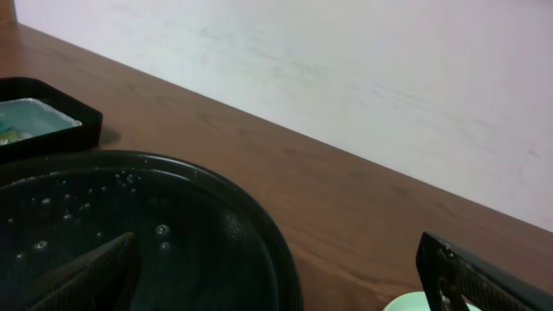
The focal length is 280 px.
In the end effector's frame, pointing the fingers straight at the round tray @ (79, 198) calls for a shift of 22.1 cm to the left and 10.4 cm down.
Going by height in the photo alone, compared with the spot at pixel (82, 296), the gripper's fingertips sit higher.
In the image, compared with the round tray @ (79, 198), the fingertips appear lower.
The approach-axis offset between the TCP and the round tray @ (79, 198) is 19.2 cm.
